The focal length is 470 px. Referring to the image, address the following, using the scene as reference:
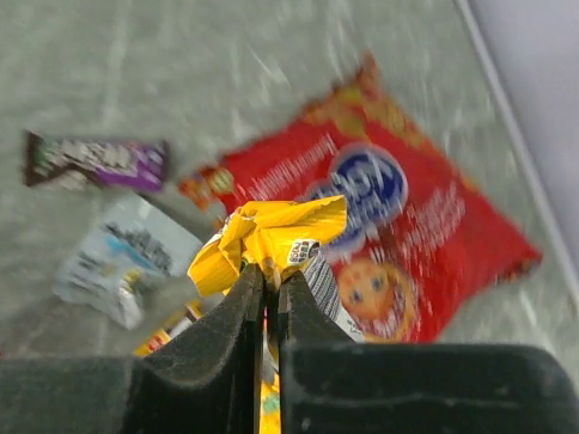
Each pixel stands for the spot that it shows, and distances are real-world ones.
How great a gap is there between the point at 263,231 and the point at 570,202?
16.14 inches

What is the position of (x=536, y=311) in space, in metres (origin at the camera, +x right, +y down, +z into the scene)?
(0.218, 0.084, 0.409)

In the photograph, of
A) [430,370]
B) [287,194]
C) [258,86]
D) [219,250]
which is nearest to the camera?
[430,370]

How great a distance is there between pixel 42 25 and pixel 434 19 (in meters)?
0.391

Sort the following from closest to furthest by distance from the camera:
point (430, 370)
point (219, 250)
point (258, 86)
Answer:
1. point (430, 370)
2. point (219, 250)
3. point (258, 86)

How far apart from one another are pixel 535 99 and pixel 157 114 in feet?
1.225

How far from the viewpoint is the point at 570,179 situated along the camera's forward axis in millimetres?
447

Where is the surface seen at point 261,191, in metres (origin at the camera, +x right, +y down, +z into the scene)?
(-0.022, -0.019, 0.366)

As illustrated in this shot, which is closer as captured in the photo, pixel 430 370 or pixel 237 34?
pixel 430 370

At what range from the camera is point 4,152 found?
1.352ft

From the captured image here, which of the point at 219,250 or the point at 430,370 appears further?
the point at 219,250

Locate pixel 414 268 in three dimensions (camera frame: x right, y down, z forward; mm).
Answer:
(97, 40, 362)

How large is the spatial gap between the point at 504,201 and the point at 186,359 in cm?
42.2

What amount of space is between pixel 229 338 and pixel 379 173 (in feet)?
0.976

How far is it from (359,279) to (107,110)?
0.273 meters

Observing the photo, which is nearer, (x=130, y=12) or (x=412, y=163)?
(x=412, y=163)

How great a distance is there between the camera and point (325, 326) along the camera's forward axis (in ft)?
0.311

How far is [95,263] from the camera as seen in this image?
0.379 metres

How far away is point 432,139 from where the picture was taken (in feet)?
1.475

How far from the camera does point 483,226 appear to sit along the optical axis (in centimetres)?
37.1

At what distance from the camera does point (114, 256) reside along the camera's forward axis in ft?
1.248

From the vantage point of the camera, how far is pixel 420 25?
486 mm

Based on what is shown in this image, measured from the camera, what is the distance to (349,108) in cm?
39.0
